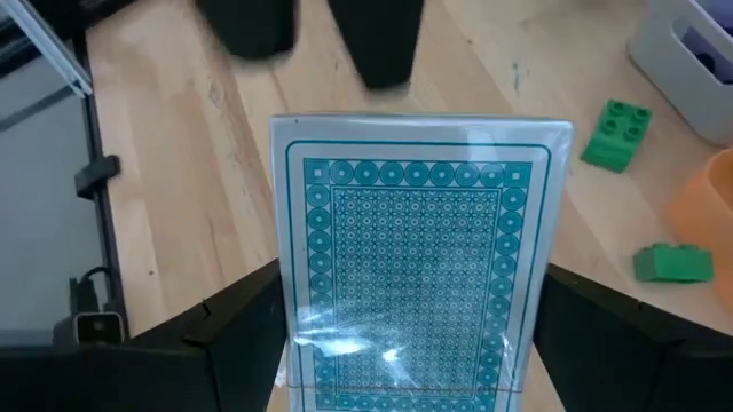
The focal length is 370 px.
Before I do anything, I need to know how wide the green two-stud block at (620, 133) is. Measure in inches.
1.3 in
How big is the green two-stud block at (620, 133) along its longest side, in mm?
50 mm
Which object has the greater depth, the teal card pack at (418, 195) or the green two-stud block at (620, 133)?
the green two-stud block
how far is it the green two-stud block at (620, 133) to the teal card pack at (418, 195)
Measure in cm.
27.0 cm
